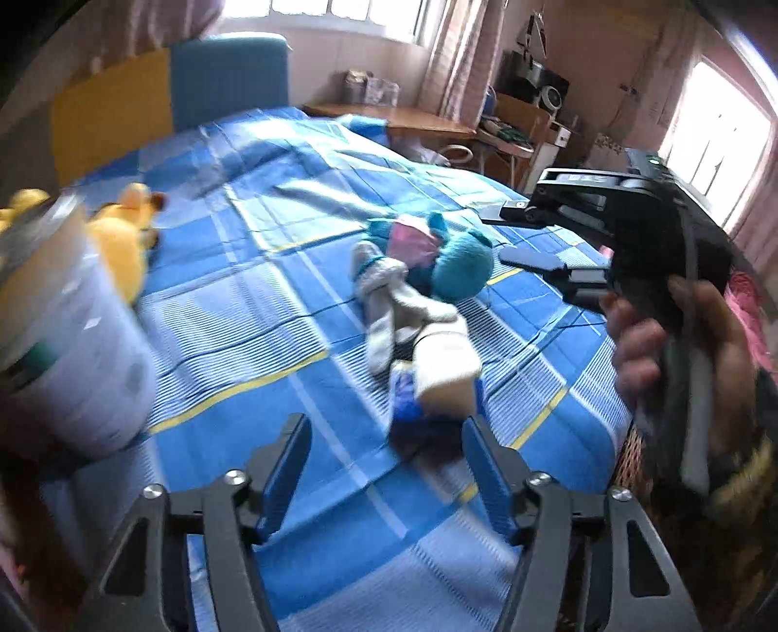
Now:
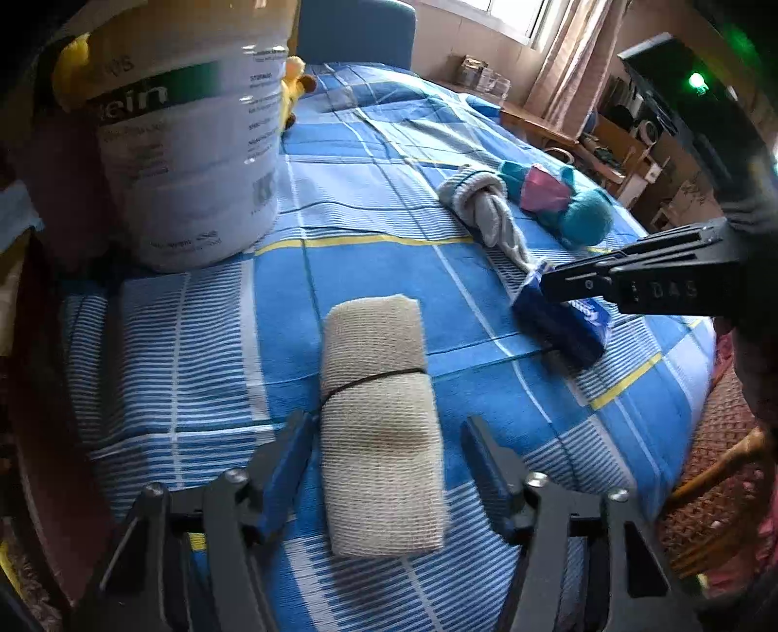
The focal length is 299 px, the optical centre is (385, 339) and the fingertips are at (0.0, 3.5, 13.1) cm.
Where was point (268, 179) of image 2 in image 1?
[133, 368]
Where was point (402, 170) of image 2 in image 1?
[260, 274]
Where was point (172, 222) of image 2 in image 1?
[87, 436]
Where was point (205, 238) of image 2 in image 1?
[113, 436]
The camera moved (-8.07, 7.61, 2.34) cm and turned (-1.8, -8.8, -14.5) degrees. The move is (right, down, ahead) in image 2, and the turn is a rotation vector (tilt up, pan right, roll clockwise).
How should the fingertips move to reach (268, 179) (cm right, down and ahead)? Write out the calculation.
Same point in image 1: (133, 368)
Lens distortion: too large to triangulate
Depth by eye: about 16.0 cm
Right of the camera: about -7.5 cm
Down from the camera: about -10.2 cm
Offset = (right, down, depth) - fingertips = (-7.5, -10.2, 16.0) - (0.0, 3.5, 13.1) = (-7.5, -13.7, 2.9) cm
If I closed now, would that point be between the fingertips? no
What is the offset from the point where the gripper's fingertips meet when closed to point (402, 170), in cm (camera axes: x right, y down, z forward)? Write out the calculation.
Same point in image 1: (260, 274)
Lens distortion: too large to triangulate
Depth by eye: about 27.7 cm
Right of the camera: about 1.7 cm
Down from the camera: about -17.6 cm
Offset = (right, down, depth) - fingertips = (1.7, -17.6, 27.7) - (0.0, 3.5, 13.1) = (1.7, -21.1, 14.6) cm
If I closed now, would that point be between the fingertips? no
